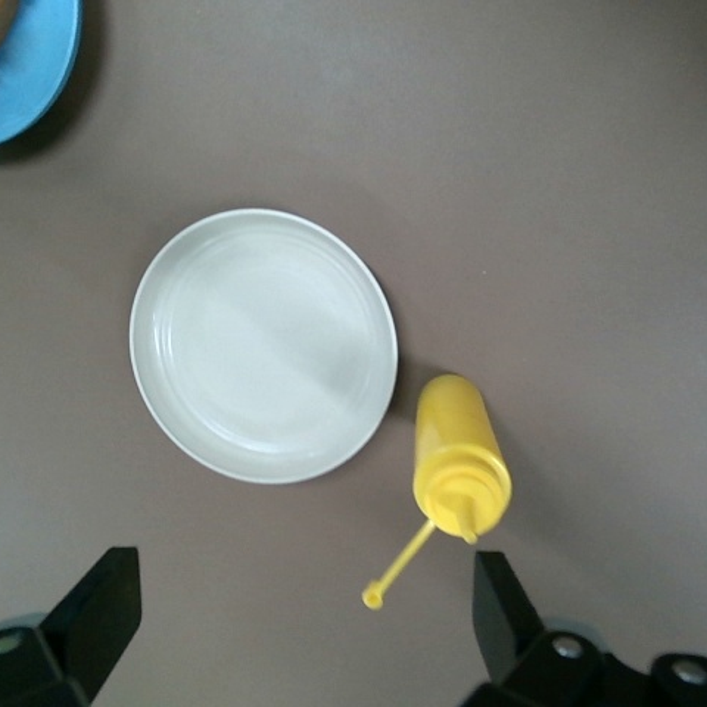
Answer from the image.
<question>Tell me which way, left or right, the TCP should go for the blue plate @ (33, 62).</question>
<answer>For the blue plate @ (33, 62), it's left.</answer>
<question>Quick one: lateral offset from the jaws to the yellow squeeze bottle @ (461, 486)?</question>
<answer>Approximately 6.4 centimeters to the right.</answer>
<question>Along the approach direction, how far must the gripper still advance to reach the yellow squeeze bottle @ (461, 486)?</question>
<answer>Around 10.3 centimeters forward.</answer>
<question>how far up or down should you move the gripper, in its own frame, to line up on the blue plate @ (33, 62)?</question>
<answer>The gripper should go 24.2 centimeters up.</answer>
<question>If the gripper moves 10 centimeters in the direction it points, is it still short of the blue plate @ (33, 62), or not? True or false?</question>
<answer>True.</answer>
